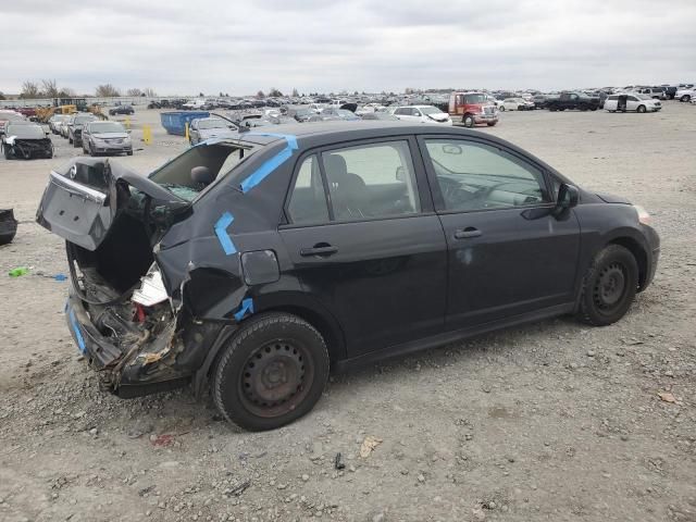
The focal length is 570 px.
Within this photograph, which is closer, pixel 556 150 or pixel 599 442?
pixel 599 442

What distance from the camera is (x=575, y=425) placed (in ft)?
11.2

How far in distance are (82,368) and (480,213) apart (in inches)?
122

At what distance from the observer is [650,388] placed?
382 centimetres

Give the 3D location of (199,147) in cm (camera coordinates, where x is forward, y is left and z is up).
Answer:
(441, 114, 87)

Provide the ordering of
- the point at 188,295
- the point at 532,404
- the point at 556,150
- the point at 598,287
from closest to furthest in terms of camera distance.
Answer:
the point at 188,295 < the point at 532,404 < the point at 598,287 < the point at 556,150

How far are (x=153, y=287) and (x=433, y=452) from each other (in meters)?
1.80

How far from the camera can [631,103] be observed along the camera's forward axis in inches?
1727

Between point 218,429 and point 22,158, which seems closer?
point 218,429

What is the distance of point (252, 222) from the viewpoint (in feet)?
10.6

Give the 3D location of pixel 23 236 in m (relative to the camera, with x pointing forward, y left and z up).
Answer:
(8.55, 4.83, 0.36)

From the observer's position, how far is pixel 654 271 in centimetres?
497

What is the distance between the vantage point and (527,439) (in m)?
3.29

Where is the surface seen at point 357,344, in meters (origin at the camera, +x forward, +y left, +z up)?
(3.63, -0.06, -0.53)

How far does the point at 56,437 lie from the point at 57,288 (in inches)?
121

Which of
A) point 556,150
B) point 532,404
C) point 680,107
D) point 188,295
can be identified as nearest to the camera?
point 188,295

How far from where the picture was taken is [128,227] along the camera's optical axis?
3729 mm

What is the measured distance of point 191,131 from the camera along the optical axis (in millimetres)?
27203

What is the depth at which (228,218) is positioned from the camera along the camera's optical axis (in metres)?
3.20

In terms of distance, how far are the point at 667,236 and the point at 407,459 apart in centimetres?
607

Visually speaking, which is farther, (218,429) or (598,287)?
(598,287)

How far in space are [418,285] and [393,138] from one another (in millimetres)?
981

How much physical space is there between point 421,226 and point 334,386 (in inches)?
49.3
